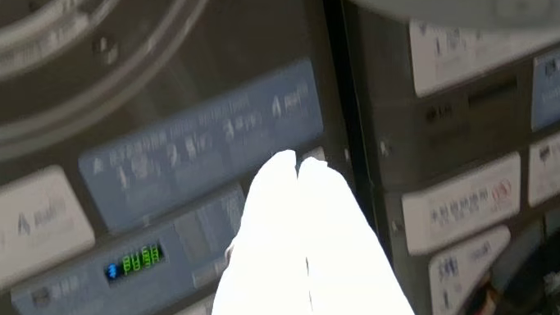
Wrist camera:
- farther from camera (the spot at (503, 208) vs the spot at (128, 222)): spot at (503, 208)
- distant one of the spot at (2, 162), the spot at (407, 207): spot at (407, 207)
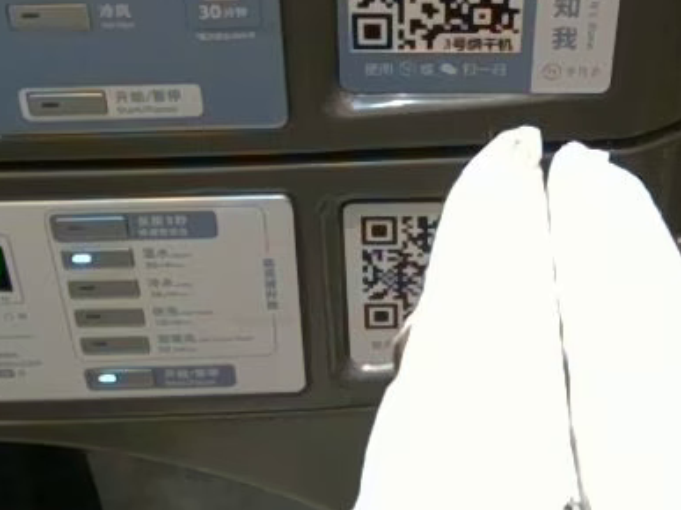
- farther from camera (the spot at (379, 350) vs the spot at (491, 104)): spot at (379, 350)
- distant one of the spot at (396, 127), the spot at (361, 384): spot at (361, 384)
